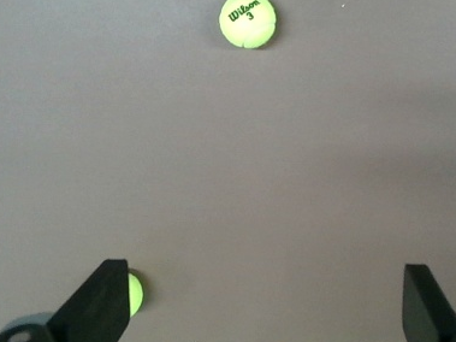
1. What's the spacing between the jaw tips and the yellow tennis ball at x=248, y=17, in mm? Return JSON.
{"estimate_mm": 428}
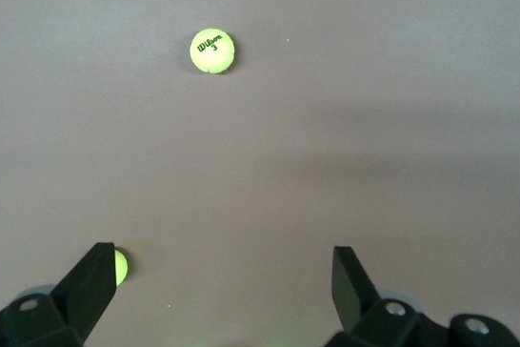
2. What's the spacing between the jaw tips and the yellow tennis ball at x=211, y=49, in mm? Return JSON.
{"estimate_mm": 428}
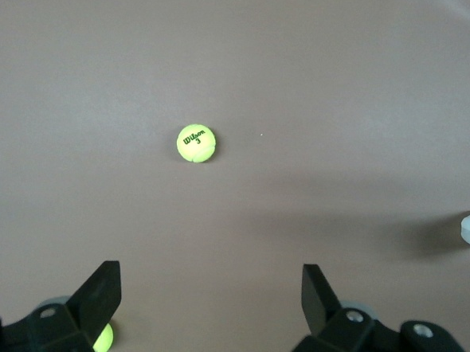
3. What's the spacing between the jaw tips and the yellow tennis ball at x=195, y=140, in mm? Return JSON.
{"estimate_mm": 384}
